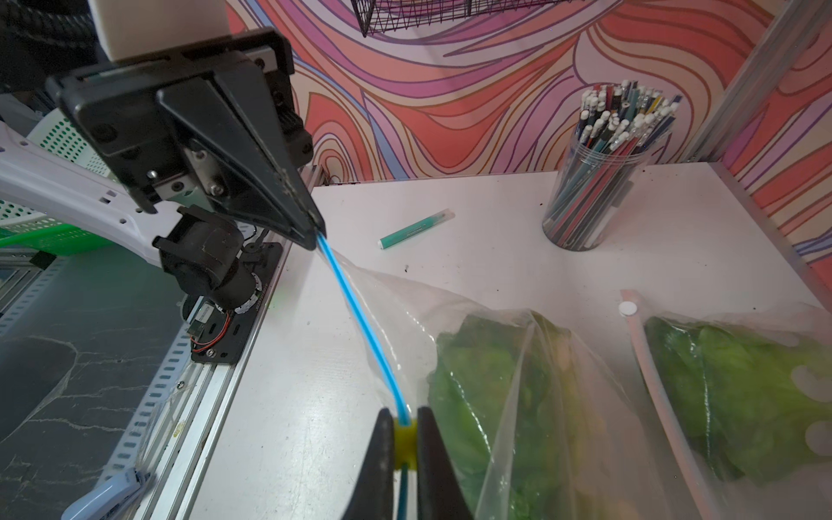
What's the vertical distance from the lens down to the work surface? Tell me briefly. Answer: The camera is at 14.4 inches.
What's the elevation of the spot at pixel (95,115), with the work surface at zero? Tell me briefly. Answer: Its height is 12.8 inches.
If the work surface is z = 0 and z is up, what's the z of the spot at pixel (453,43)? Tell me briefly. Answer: It's 7.2 inches up.
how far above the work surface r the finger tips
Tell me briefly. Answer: The drop is 10.2 inches.
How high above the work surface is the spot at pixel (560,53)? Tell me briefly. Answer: It's 6.1 inches up.
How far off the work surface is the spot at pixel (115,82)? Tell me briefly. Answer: It's 12.9 inches up.
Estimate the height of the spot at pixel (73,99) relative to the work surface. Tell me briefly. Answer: It's 13.0 inches up.
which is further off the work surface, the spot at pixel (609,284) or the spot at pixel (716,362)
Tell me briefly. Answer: The spot at pixel (716,362) is higher.
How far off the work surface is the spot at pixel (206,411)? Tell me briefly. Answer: It's 0.0 inches up.
